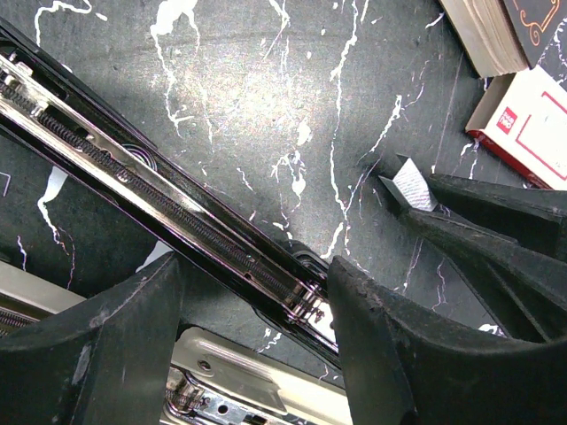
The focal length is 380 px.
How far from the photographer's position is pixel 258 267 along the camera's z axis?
13.6 centimetres

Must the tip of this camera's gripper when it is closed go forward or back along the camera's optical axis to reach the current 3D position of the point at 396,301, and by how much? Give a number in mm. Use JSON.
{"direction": "back", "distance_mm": 51}

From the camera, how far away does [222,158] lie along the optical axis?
5.97 inches

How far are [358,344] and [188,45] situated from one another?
11.6 cm

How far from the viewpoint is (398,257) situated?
0.630 feet

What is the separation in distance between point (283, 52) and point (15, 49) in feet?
0.30

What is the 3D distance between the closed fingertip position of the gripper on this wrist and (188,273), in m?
0.03

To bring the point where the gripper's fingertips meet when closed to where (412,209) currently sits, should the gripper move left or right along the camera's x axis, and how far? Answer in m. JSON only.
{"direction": "right", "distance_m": 0.068}

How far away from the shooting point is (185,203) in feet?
0.41

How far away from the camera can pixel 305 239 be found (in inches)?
6.78

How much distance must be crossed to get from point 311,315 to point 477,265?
0.222 ft

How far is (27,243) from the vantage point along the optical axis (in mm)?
134

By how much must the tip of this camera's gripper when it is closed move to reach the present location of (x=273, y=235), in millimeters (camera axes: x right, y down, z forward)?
(7, -9, 18)

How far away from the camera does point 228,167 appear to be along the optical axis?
15.3 centimetres

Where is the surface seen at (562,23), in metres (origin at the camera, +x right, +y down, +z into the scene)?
(0.134, -0.091, 0.192)

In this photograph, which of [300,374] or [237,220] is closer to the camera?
[237,220]

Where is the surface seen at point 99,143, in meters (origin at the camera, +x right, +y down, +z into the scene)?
(-0.056, -0.021, 0.114)

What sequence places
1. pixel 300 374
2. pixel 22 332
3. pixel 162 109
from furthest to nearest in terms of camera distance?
pixel 300 374 → pixel 162 109 → pixel 22 332

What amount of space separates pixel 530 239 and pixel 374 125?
7.8 cm

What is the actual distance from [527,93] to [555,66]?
0.03 meters

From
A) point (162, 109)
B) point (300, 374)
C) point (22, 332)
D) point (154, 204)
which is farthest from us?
point (300, 374)

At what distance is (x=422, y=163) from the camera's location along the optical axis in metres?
0.18

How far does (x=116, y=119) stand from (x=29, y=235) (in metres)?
0.06

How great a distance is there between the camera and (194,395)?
134 millimetres

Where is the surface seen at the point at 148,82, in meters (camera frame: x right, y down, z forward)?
(-0.049, -0.047, 0.136)

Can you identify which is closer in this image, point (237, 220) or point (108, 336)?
point (108, 336)
